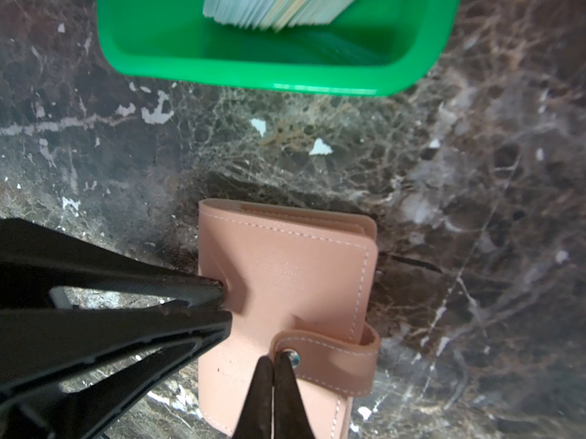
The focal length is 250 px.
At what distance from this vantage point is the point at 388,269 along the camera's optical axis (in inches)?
3.94

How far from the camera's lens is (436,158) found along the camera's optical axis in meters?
0.09

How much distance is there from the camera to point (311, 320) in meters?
0.10

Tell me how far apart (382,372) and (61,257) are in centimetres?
12.8

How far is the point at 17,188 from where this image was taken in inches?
6.64

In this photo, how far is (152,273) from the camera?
8.8 cm

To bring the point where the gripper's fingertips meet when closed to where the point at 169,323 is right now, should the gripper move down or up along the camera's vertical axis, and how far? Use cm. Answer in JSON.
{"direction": "up", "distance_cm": 2.1}

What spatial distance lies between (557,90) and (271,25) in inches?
3.48

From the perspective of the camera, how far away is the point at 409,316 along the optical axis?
0.10m

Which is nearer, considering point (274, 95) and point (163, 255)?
point (274, 95)

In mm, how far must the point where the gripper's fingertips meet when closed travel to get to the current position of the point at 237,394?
34

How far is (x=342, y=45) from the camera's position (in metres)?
0.09

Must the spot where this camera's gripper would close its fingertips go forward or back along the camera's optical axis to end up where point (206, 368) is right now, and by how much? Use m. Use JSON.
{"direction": "forward", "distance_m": 0.024}

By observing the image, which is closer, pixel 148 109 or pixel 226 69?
pixel 226 69

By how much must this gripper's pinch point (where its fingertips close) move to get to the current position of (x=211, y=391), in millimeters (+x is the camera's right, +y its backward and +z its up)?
(-31, -24, -26)

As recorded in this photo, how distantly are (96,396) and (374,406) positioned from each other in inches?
4.48

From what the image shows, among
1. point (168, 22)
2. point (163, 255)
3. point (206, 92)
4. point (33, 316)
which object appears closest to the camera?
point (33, 316)

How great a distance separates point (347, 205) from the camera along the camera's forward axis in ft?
0.33

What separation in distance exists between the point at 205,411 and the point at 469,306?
12.8 centimetres

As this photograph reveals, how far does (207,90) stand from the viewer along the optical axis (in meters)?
0.11

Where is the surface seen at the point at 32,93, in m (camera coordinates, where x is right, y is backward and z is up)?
(-0.168, -0.146, 0.076)

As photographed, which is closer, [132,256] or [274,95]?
[274,95]

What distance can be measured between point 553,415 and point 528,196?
0.07 metres

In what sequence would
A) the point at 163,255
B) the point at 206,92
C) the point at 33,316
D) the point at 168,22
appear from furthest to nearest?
the point at 163,255 > the point at 206,92 > the point at 168,22 > the point at 33,316

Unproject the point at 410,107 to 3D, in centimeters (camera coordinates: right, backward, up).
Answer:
(3.9, -8.9, 3.6)

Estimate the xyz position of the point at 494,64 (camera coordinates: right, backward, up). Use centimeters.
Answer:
(6.0, -8.2, 4.3)
